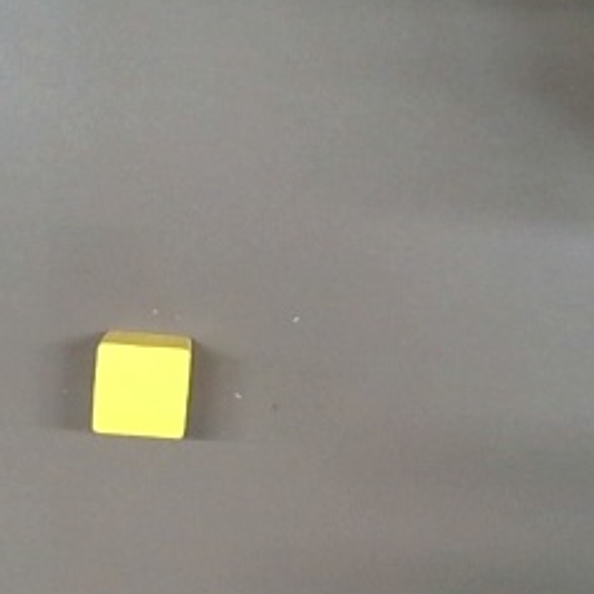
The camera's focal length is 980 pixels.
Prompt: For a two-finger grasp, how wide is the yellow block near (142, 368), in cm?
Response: The yellow block near (142, 368) is approximately 4.8 centimeters in width.

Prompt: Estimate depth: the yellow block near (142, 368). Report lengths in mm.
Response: The distance from the camera to the yellow block near (142, 368) is 518 millimeters.

